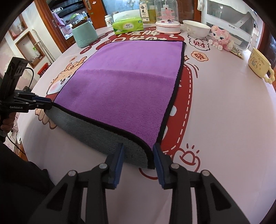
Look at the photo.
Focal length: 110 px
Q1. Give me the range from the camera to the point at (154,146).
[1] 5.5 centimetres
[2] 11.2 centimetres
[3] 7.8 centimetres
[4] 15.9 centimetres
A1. 2

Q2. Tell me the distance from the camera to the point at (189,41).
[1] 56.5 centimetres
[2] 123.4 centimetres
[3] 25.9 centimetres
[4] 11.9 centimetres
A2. 3

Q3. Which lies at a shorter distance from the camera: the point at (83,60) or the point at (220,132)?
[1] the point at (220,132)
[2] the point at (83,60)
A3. 1

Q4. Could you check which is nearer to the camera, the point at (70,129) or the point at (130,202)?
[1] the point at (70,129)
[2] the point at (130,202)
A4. 2

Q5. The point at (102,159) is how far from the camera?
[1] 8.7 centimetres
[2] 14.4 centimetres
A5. 2

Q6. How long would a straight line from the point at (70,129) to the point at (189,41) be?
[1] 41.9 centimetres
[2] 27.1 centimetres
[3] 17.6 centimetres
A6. 1

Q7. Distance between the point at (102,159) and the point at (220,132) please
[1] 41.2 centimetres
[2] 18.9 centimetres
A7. 2

